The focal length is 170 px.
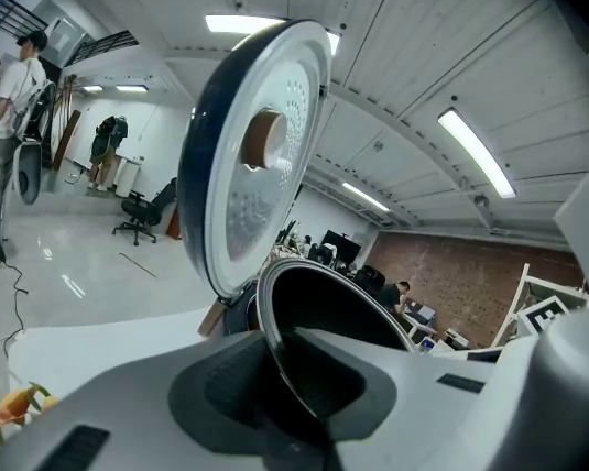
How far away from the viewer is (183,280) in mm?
1711

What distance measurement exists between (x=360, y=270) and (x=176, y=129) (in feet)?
15.61

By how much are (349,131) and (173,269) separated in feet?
10.56

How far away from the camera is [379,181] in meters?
3.29

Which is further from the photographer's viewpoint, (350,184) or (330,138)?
(350,184)

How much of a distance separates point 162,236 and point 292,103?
10.804ft

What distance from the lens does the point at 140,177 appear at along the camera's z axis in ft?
8.24

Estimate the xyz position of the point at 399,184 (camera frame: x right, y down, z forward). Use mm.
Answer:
(2059, -1028, 2991)

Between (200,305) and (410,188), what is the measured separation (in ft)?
12.75

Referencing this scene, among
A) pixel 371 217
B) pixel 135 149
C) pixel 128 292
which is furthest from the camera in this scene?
pixel 371 217

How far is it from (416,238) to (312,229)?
274.6 cm

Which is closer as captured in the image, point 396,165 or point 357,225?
point 396,165

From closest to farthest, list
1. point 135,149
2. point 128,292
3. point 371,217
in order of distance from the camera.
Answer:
point 128,292
point 135,149
point 371,217

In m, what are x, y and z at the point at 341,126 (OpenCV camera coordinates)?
(0.746, -1.689, 2.318)

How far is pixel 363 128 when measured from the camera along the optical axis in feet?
7.02

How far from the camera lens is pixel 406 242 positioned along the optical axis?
13.069 ft

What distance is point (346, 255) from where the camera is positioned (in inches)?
189.77

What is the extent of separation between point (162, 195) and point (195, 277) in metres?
1.41

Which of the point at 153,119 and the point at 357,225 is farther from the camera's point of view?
the point at 357,225

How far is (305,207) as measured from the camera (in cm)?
463.4

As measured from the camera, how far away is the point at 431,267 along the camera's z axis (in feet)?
9.62

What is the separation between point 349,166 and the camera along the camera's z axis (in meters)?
3.37

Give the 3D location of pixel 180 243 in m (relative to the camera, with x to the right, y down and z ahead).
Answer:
(-2.061, 0.118, 2.588)
